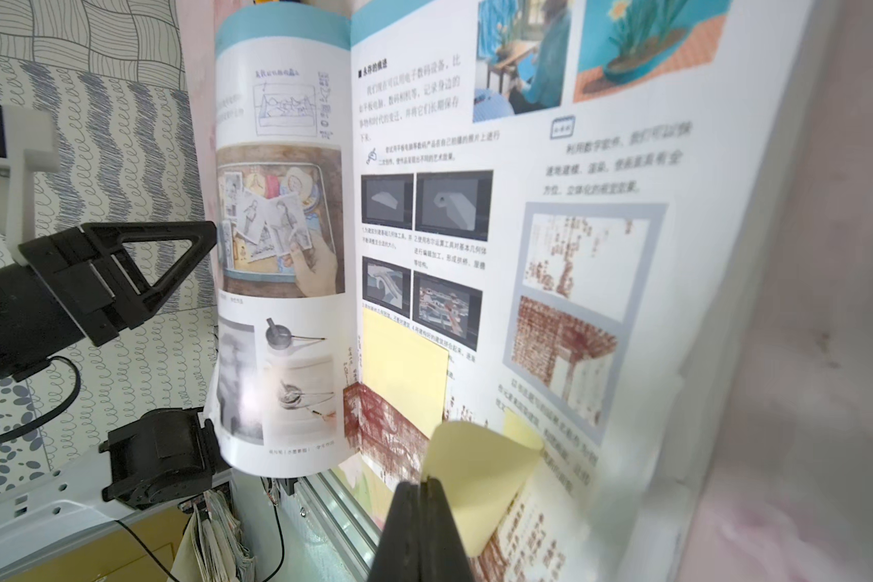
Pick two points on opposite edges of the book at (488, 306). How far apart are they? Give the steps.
Actual span ≈ 24.5 cm
Endpoints: (218, 306), (751, 306)
Apparent span = 751 - 218 = 533 px
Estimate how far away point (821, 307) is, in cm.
7.6
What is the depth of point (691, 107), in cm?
8.5
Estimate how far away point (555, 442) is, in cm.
13.1
